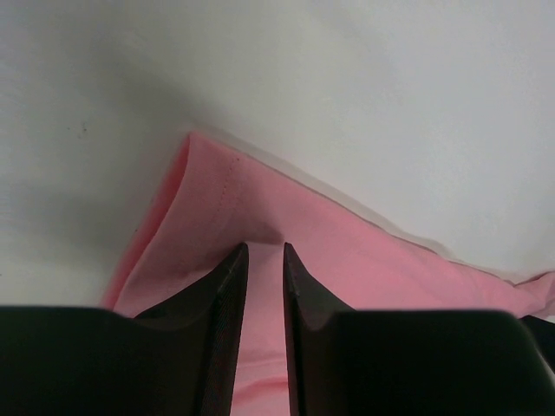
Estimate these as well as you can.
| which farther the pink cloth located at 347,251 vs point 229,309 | The pink cloth located at 347,251 |
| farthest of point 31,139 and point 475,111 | Point 475,111 |
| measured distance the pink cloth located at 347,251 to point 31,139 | 15.2 cm |
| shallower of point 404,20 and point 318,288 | Point 318,288 |
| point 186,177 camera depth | 12.5 cm |
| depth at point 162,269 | 13.8 cm |
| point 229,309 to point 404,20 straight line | 13.5 cm |
